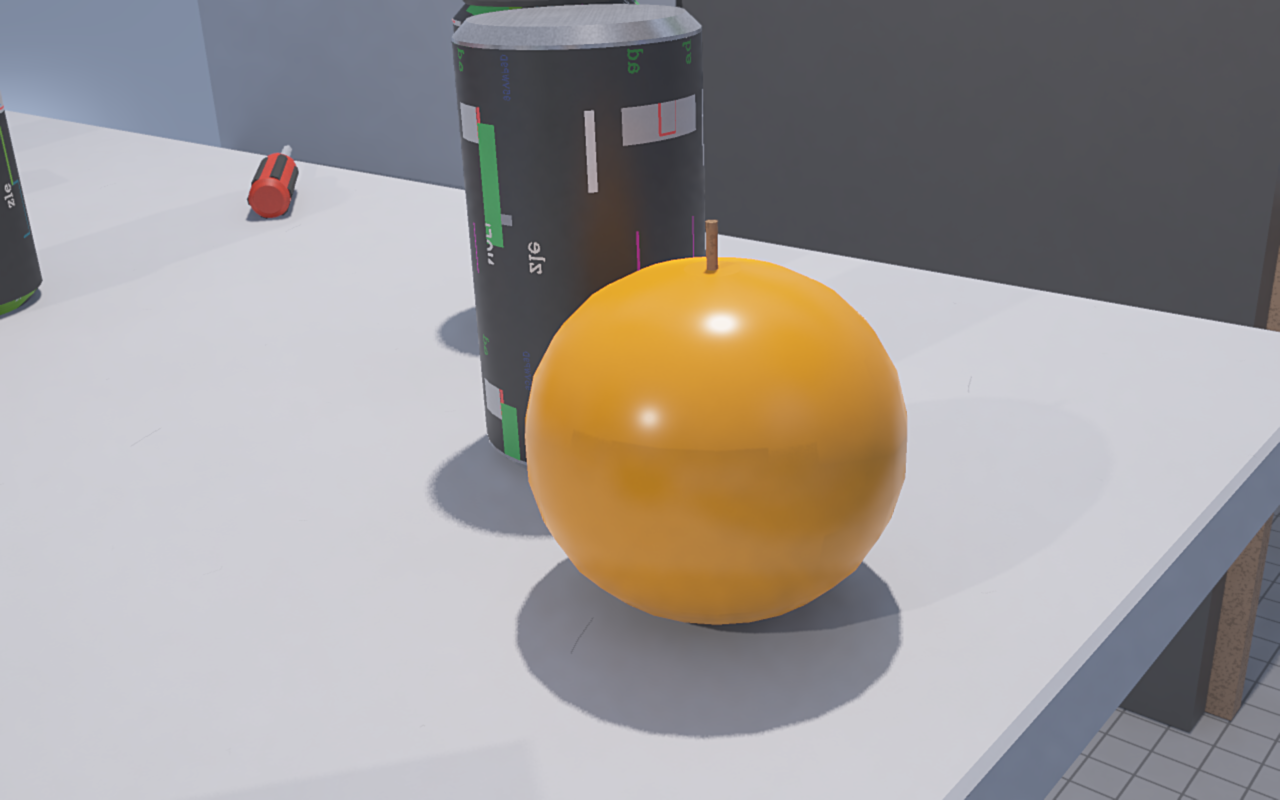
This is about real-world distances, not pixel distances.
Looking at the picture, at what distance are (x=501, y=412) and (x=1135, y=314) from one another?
0.822 ft

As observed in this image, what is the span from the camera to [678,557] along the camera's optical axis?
24.6 centimetres

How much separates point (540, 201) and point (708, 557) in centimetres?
11.7

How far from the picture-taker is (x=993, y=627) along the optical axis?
0.903 ft

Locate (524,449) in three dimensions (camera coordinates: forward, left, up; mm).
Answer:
(350, 32, -14)

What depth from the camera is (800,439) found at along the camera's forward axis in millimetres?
240

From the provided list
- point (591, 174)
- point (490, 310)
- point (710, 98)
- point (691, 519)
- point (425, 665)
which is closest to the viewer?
point (691, 519)

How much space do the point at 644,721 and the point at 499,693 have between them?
0.032 metres

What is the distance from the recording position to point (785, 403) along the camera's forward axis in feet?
0.789

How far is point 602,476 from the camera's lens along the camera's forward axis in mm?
246

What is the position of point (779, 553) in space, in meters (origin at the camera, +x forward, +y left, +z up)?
(0.246, -0.027, -0.030)

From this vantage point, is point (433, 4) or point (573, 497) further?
point (433, 4)

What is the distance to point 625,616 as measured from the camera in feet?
0.935

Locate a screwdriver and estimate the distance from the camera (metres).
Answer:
[273, 184], 0.643 metres

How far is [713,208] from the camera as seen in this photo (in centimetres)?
182.1

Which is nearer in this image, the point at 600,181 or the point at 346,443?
the point at 600,181

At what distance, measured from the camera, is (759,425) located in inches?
9.40

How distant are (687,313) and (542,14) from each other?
0.127 metres
